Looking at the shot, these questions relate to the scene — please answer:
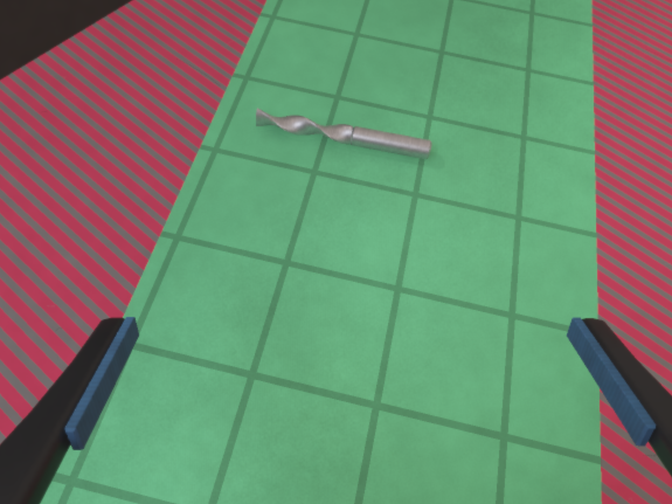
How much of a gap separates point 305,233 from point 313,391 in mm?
77

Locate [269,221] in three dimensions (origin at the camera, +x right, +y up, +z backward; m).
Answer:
(-0.034, 0.015, -0.248)

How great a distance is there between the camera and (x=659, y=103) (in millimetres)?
300

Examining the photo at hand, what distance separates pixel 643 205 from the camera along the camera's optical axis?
265mm

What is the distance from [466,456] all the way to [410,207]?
121 mm

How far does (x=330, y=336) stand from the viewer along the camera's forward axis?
224mm

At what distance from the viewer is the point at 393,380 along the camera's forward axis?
8.52 inches

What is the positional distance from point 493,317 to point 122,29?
27.6cm

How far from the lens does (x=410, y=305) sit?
23.2 cm

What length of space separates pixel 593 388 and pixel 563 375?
1.3 cm

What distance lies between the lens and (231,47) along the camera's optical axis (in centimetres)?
30.1

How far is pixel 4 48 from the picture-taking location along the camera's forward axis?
0.60m

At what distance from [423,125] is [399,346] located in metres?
0.13

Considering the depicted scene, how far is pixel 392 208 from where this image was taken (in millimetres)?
256

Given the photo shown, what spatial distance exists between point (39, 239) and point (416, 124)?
0.21 m

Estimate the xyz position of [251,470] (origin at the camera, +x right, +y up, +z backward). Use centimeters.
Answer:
(-3.4, -8.7, -19.8)

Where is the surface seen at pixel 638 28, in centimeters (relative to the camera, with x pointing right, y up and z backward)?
(20.6, 15.2, -32.9)

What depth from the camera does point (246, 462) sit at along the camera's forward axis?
19.9 centimetres
